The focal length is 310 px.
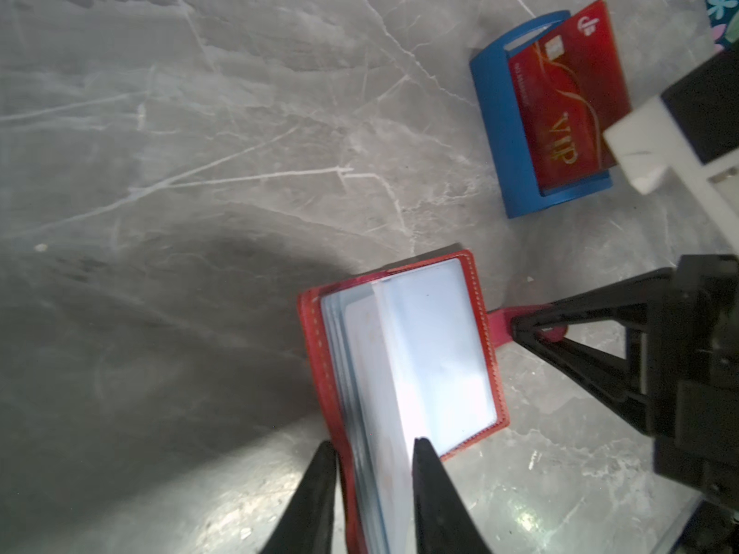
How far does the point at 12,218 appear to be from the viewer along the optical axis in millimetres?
115

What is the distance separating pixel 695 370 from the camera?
0.110 meters

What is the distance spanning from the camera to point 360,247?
0.166m

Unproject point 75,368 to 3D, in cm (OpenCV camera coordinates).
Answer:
(-10.8, 3.2, 11.7)

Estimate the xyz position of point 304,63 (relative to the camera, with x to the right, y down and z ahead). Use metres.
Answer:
(-0.034, -0.105, 0.165)

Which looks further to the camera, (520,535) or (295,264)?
(520,535)

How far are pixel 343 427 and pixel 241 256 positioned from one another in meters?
0.087

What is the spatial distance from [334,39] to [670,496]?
0.428 m

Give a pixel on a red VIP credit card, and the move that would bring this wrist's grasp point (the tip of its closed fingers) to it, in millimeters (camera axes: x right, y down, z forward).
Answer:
(571, 101), offset (122, -152, 93)

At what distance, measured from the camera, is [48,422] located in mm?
112

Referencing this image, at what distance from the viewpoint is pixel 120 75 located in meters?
0.132

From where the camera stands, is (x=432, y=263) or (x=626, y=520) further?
(x=626, y=520)

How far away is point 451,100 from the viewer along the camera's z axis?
0.203 meters

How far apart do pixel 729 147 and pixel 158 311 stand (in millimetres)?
215

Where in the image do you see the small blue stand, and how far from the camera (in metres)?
(499, 124), 0.204 metres

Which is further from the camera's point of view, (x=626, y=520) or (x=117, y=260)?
(x=626, y=520)

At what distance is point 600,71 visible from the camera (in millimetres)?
175

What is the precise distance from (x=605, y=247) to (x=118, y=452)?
338 millimetres

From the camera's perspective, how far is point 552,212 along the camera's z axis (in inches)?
9.16
